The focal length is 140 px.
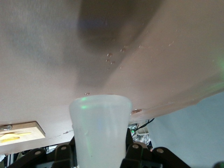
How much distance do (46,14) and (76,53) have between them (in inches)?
2.30

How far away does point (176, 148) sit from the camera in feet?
5.383

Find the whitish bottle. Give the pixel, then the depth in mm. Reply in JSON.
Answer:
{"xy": [100, 129], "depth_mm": 118}

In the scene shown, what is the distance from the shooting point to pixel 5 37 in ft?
0.398

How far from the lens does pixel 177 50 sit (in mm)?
206

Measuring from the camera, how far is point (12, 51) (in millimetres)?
139

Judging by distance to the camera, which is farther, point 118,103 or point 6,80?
point 6,80

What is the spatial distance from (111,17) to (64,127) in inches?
24.24

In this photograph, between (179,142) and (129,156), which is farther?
(179,142)

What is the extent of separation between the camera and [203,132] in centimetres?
134.7

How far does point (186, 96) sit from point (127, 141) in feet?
1.729

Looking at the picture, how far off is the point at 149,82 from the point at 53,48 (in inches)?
8.91

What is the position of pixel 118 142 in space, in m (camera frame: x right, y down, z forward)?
(0.005, 0.050, 0.118)

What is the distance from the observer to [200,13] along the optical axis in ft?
0.478

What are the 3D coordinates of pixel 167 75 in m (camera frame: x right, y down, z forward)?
(0.118, -0.021, 0.291)

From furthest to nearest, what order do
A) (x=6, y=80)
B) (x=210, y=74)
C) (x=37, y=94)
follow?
(x=210, y=74) → (x=37, y=94) → (x=6, y=80)

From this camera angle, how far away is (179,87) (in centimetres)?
41.4

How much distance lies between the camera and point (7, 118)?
13.26 inches
